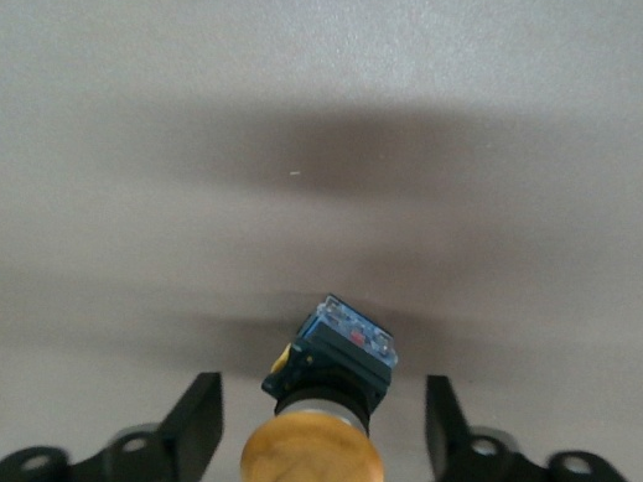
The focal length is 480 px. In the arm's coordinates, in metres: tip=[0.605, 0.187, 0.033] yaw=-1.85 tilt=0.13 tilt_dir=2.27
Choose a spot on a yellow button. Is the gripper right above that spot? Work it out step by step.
Yellow button: at (312, 465)
Going straight down, the gripper lands at: (327, 398)
Offset right in the image ≈ 0.002 m
Offset up in the image ≈ 0.006 m, ignoring height (the point only appears below the landing spot because of the viewpoint)
Image right, in the arm's axes = (cos(yaw), sin(yaw)) = (cos(-1.85), sin(-1.85)) = (-0.276, -0.961)
Image up, in the arm's axes = (-sin(yaw), cos(yaw)) = (0.961, -0.276)
Move = offset right * image right + offset up * image up = 0.002 * (-0.276, -0.961) + 0.006 * (0.961, -0.276) = (0.005, -0.004) m
Target = tip + move = (0.605, 0.187) + (0.005, -0.004) = (0.610, 0.183) m
Distance to move = sqrt(0.005^2 + (-0.004)^2) = 0.006 m
Lined up (within 0.02 m)? 0.006 < 0.02, so yes
